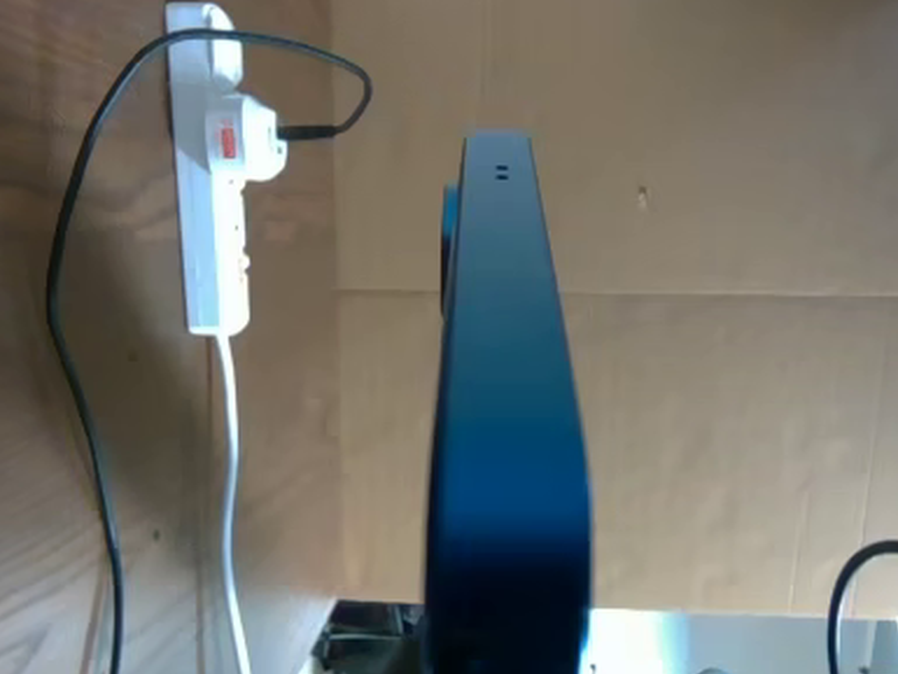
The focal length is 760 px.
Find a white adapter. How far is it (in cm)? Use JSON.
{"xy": [225, 124], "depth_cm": 46.4}
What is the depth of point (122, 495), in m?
0.428
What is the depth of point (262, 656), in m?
0.681
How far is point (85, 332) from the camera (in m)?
0.386
